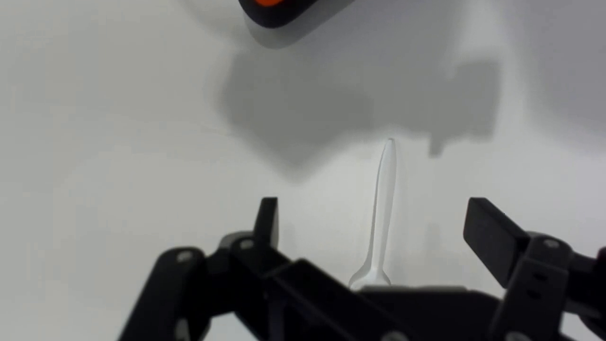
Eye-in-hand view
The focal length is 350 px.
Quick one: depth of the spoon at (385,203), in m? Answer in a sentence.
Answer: The estimated depth of the spoon at (385,203) from the camera is 0.225 m.
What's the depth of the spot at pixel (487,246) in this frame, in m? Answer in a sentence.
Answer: The spot at pixel (487,246) sits 0.142 m from the camera.
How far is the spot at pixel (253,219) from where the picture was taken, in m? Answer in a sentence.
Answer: The range from the camera to the spot at pixel (253,219) is 0.235 m.
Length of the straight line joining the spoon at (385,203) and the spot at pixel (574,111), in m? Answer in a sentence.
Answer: Measured in 3D, the distance from the spoon at (385,203) to the spot at pixel (574,111) is 0.121 m.
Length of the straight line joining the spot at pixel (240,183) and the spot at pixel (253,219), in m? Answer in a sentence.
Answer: As the crow flies, the spot at pixel (240,183) to the spot at pixel (253,219) is 0.026 m.
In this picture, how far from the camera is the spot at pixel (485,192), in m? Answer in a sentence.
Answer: From the viewpoint of this photo, the spot at pixel (485,192) is 0.219 m away.
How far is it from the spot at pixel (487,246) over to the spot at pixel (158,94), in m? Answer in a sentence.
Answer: The direct distance between the spot at pixel (487,246) and the spot at pixel (158,94) works out to 0.196 m.
